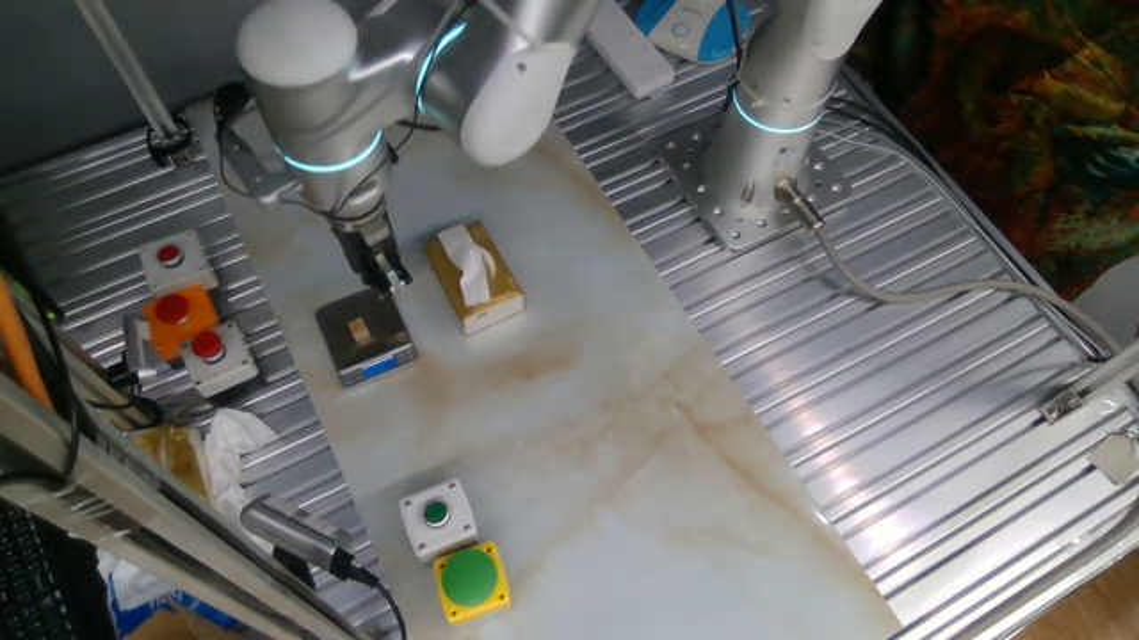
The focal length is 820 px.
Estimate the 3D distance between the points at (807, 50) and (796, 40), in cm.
1.8
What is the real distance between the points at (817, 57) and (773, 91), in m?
0.074
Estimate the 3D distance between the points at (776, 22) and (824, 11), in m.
0.081
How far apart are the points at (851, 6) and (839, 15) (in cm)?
1.6
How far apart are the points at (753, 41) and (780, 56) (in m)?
0.050
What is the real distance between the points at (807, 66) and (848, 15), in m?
0.083
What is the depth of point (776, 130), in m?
1.081
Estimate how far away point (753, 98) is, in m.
1.056
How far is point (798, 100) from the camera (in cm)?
103.1
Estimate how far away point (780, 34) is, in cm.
96.4
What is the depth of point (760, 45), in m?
1.000
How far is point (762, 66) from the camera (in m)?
1.011
